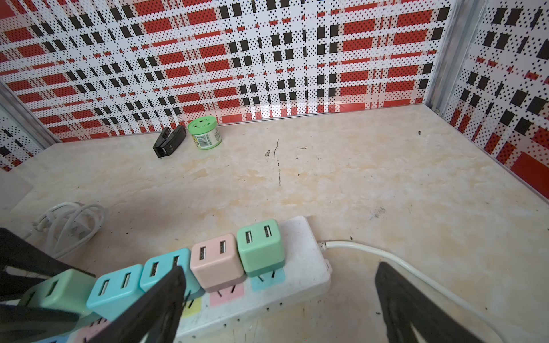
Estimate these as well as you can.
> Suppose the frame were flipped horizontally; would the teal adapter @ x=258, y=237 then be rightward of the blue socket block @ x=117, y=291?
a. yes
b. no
b
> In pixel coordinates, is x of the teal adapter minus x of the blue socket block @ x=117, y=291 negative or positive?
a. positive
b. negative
a
